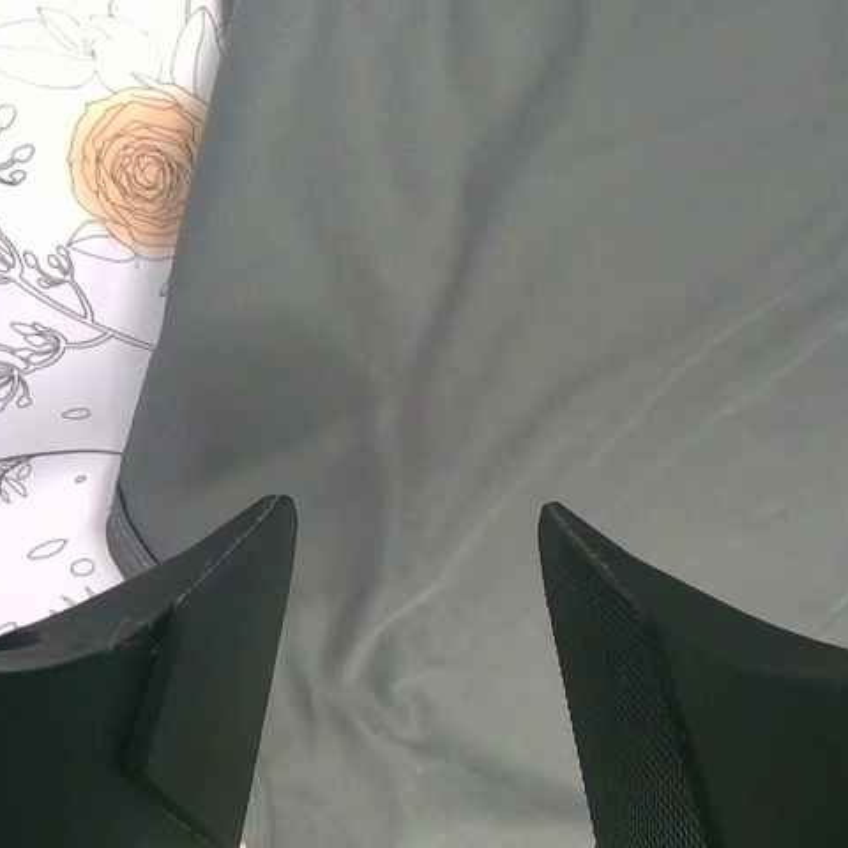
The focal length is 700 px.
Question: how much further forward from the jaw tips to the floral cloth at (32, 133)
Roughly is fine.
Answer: 8 centimetres

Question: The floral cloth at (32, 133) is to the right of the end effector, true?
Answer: no

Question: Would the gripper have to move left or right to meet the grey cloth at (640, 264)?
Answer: right

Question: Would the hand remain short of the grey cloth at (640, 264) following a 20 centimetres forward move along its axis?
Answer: no

